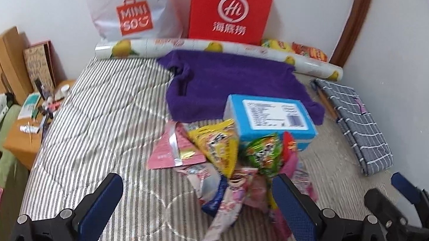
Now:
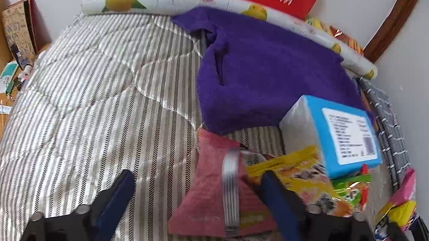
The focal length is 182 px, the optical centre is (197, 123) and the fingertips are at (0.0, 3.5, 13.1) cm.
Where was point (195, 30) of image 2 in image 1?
[169, 67]
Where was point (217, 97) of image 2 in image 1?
[177, 102]
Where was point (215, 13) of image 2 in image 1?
[185, 53]
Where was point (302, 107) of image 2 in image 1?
[229, 101]
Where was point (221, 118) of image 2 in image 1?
[182, 114]
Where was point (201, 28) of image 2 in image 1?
[173, 65]
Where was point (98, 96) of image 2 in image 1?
[113, 109]
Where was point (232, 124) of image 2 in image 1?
[190, 117]
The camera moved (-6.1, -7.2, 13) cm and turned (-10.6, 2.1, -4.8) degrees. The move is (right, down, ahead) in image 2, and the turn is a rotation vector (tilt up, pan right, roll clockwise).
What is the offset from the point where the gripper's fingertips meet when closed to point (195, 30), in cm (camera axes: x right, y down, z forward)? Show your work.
Same point in image 1: (169, 67)
Lens distortion: significant, but it mostly cancels in the depth
With the camera's turn undone = (169, 67) rotated by (10.6, -2.1, 4.8) degrees = (166, 24)
Shift in x = 166 - 195 = -29 px
Pixels from centre = 166 - 197 = -31 px
Depth = (focal length · move right - pixels from centre · move ahead) / shift = (182 · (-6.1) - (-31) · 13) / (-29) = (-1110.2 - (-403)) / (-29) = -707.2 / (-29) = 24.4 cm
Right of the camera ≈ -0.4 cm
Down from the camera ≈ -13.7 cm
Offset = (right, down, depth) - fingertips = (-0.4, -13.7, 24.4) - (0.0, 3.5, 13.1) = (-0.4, -17.2, 11.3) cm
Would closing now pinch that exact spot? no
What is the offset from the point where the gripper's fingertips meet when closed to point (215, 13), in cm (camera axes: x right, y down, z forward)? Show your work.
Same point in image 1: (185, 53)
Lens distortion: too large to triangulate
Depth by eye ≈ 27.3 cm
Right of the camera ≈ 3.1 cm
Down from the camera ≈ -19.1 cm
Offset = (right, down, depth) - fingertips = (3.1, -19.1, 27.3) - (0.0, 3.5, 13.1) = (3.1, -22.6, 14.2) cm
Would closing now pinch that exact spot? no
